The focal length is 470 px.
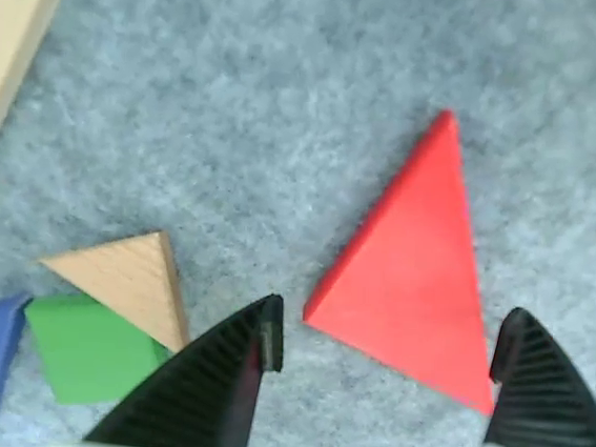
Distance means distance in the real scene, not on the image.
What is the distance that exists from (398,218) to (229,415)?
0.201 ft

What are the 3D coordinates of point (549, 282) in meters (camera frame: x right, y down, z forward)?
(0.071, 0.017, 0.132)

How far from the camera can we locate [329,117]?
0.12m

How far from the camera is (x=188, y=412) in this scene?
3.38 inches

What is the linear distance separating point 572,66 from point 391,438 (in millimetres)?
128

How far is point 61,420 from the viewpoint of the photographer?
17.3 centimetres

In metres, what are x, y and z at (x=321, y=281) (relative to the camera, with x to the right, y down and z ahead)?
(0.007, 0.017, 0.137)

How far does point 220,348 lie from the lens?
0.332 feet

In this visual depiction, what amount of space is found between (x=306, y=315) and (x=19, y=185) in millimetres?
88

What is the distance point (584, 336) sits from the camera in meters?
0.14

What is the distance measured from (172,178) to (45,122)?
0.04 m

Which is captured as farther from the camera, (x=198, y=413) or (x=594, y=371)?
(x=594, y=371)

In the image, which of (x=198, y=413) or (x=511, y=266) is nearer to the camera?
(x=198, y=413)

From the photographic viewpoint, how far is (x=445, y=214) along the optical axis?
0.12 metres

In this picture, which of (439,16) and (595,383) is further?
(595,383)

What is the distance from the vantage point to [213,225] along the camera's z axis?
13.3cm

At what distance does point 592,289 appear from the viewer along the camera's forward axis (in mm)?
132
